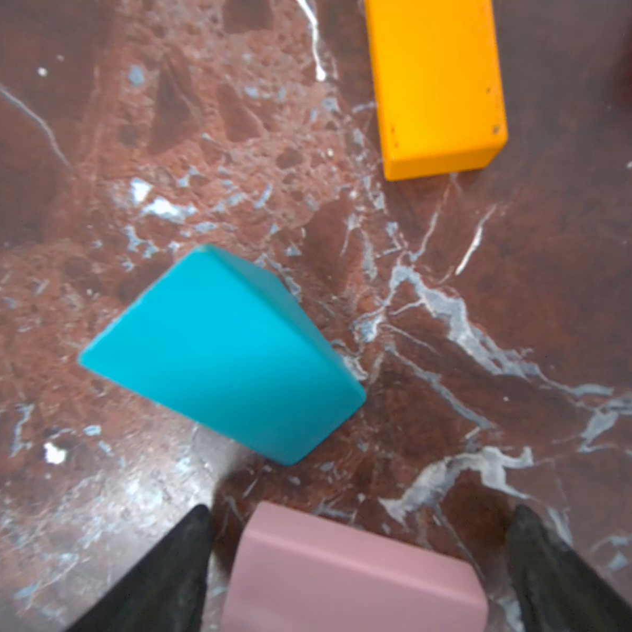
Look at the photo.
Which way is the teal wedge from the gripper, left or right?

With the gripper as reference, the teal wedge sits to the left.

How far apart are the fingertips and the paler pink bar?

Measured at the fingertips, my distance to the paler pink bar is 1 centimeter.

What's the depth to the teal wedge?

Measured from the camera, the teal wedge is 7 centimeters away.

